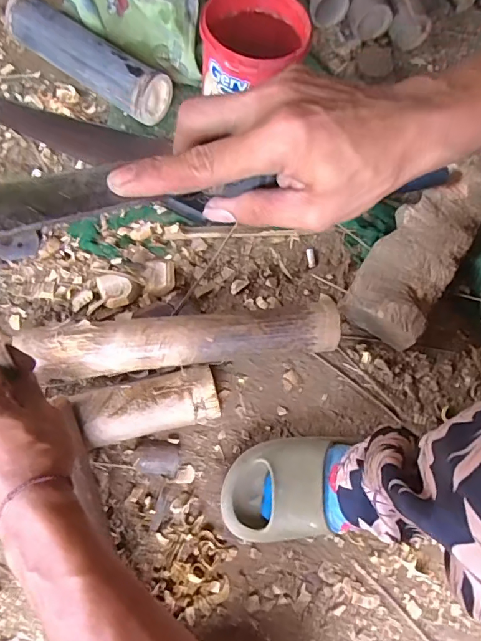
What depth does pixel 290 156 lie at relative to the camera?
221mm

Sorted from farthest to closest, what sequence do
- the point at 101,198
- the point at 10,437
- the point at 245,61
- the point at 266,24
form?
the point at 266,24 > the point at 245,61 > the point at 10,437 > the point at 101,198

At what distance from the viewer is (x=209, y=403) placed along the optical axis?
20.77 inches

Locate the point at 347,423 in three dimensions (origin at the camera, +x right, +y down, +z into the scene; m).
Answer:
(0.137, 0.134, 0.578)

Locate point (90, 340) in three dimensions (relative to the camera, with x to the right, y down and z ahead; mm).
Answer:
(-177, 24, 521)

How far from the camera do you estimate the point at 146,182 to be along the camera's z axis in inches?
8.47

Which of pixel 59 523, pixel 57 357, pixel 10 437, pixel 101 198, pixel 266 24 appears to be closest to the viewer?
pixel 101 198

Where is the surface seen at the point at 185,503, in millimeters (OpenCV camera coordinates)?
(-65, 217, 521)

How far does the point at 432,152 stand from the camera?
0.798ft

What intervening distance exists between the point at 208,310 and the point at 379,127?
0.407 meters

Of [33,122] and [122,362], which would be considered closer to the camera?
[122,362]

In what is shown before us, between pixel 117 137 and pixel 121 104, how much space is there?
0.052 m

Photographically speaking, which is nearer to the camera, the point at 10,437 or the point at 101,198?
the point at 101,198

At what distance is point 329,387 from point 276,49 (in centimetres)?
49.9

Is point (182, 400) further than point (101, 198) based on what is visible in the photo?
Yes

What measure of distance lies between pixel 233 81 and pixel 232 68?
0.018 m

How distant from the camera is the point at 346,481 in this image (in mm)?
478

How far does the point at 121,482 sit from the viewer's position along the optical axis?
523 mm

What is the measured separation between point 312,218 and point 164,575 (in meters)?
0.437

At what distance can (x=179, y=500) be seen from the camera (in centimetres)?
52.1

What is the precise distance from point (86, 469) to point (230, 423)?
183mm

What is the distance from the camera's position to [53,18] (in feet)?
2.261

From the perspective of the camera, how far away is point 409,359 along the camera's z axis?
0.614 meters
